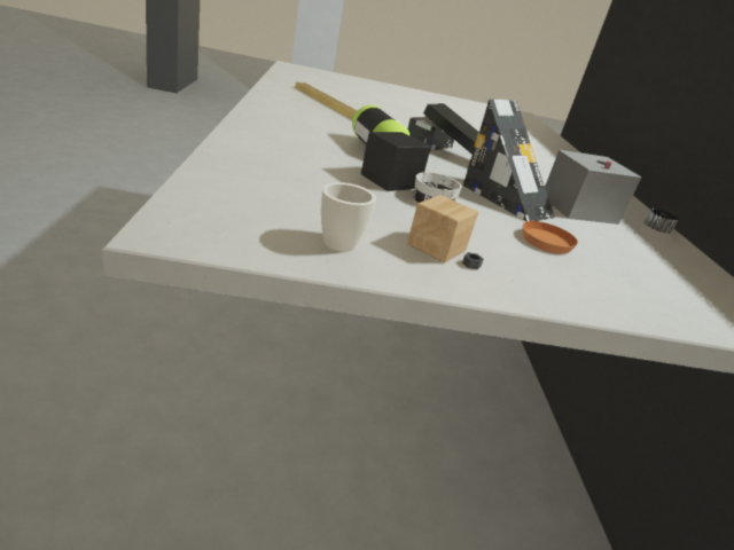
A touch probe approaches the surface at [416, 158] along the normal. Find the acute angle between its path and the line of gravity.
90 deg.

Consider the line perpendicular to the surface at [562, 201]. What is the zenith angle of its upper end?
90 deg.

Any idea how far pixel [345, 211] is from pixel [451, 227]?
11.5 cm.

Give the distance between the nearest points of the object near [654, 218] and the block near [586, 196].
5.7 cm.

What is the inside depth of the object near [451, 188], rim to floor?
2.2 cm.

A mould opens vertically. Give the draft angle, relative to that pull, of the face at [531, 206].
45 deg.

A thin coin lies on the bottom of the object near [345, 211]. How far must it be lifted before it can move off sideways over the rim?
5.5 cm.

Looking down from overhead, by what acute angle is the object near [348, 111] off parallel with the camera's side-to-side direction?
54 deg.

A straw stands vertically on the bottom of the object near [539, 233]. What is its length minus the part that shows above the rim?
1.0 cm.

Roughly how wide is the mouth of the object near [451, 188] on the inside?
5.9 cm.

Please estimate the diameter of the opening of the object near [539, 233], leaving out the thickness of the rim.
6.9 cm.

